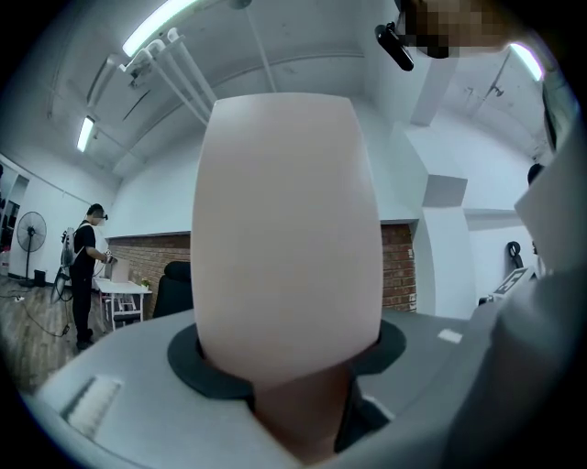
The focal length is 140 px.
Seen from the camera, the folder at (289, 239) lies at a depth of 3 in.
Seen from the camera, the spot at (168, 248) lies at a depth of 49 in.
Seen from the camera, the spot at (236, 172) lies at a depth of 3 in.
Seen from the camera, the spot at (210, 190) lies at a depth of 3 in.
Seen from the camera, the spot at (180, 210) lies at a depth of 46 in.
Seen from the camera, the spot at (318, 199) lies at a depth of 3 in.
